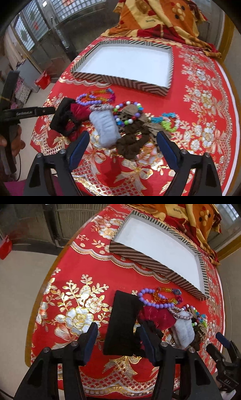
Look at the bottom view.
Question: How far back from the lens is point (146, 374) in m?
Answer: approximately 0.164 m

Question: How far back from the lens is the black pouch at (124, 322) in m?
Answer: approximately 0.149 m

Question: How far back from the lens is point (122, 228) in m?
Answer: approximately 0.231 m

Question: How far back from the lens is point (122, 365) in m?
Answer: approximately 0.159 m

